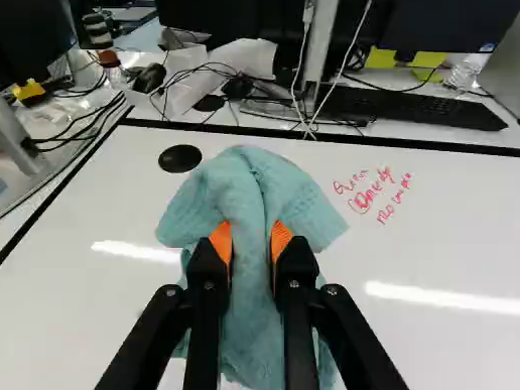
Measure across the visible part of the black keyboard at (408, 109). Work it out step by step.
True span ≈ 40.9 cm
Endpoints: (327, 101), (499, 118)
Span in the image = √((499 - 327)² + (118 - 101)²) = 173 px
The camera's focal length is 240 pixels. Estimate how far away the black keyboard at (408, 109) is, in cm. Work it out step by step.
Distance from the camera = focal length · true span / span in the image = 240 · 40.9 / 173 = 56.7 cm
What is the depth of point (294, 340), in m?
0.099
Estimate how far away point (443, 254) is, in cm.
35.9
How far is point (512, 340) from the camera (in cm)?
28.2
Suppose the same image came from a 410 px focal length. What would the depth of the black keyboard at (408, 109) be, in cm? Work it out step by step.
Distance from the camera = focal length · true span / span in the image = 410 · 40.9 / 173 = 96.9 cm
